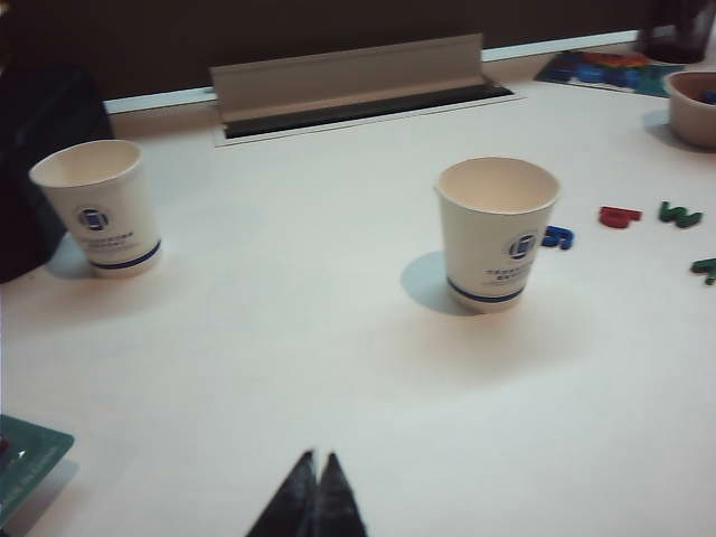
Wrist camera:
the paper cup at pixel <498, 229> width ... 6.3 centimetres.
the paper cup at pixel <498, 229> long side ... 10.0 centimetres.
